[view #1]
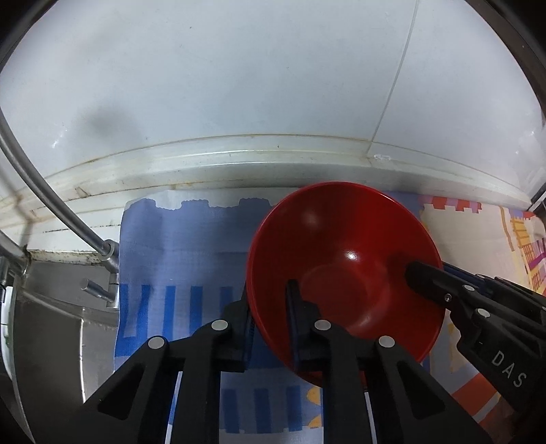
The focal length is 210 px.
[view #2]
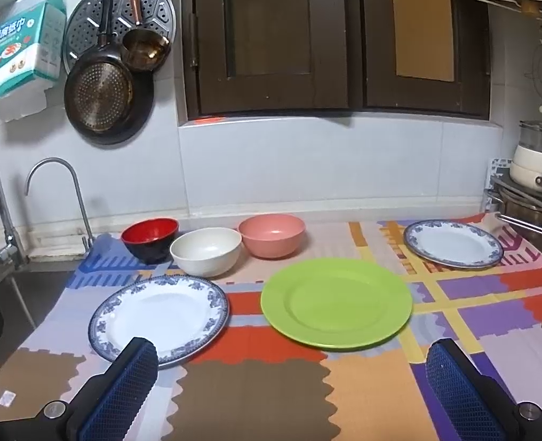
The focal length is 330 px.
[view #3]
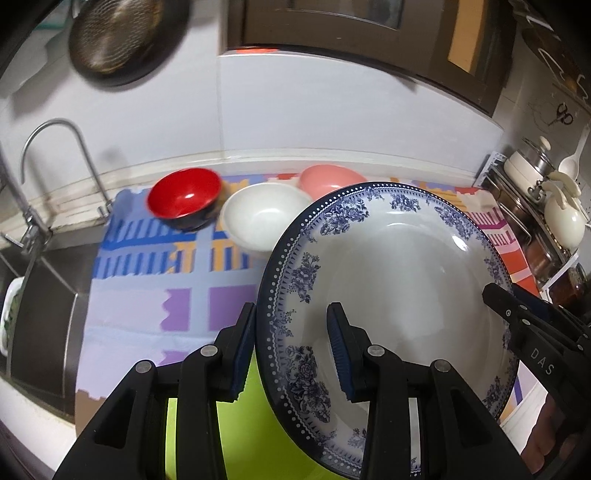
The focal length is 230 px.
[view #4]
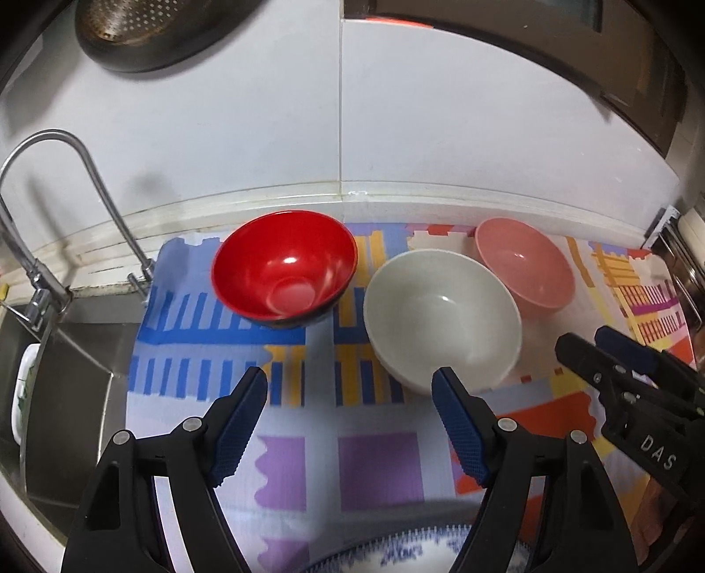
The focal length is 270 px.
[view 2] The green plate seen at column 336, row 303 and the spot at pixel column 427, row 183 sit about 420 mm from each other.
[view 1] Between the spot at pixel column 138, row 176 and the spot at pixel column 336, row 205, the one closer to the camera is the spot at pixel column 336, row 205.
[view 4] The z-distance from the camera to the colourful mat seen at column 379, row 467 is 175 mm.
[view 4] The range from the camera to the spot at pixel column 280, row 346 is 233 mm.
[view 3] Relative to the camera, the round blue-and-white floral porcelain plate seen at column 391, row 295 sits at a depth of 135 mm.
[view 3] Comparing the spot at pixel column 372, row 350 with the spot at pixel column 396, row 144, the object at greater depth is the spot at pixel column 396, row 144.
